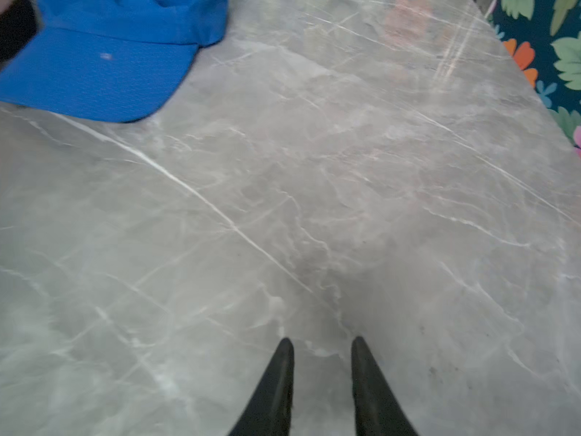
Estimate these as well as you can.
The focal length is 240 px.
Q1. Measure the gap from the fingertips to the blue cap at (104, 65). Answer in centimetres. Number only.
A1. 28.6

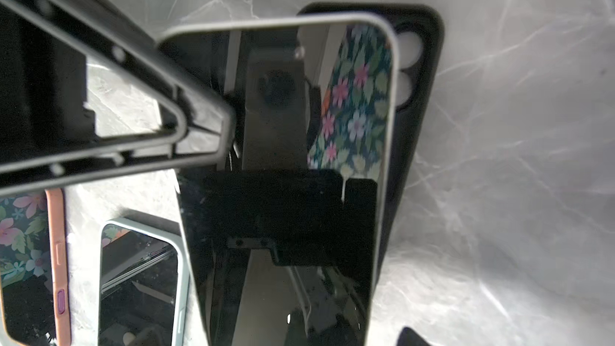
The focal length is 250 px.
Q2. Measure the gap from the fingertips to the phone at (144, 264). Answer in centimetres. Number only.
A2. 12.6

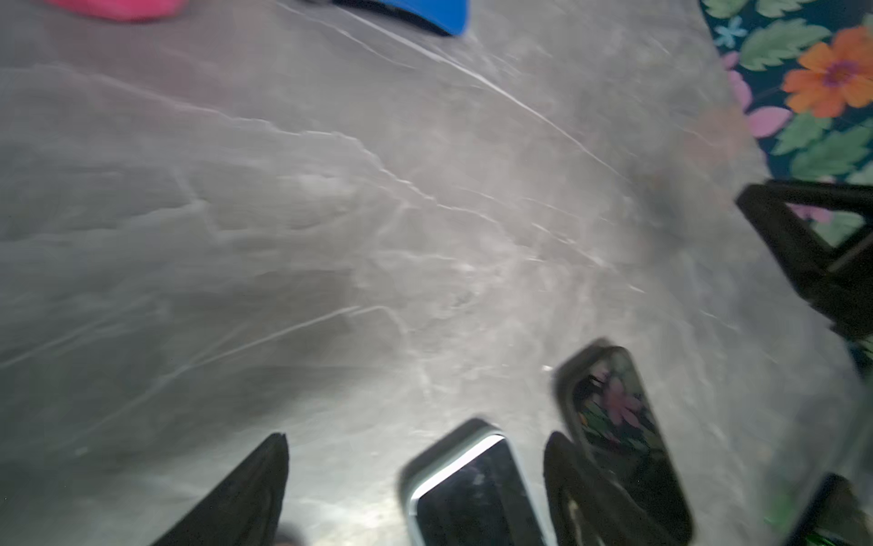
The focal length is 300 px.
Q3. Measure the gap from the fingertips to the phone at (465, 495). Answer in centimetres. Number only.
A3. 11.0

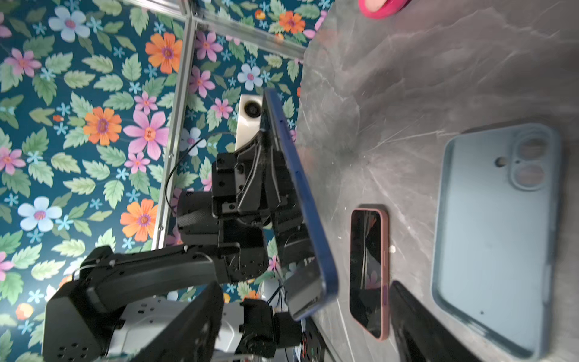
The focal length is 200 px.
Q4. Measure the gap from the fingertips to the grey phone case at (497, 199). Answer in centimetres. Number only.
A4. 17.3

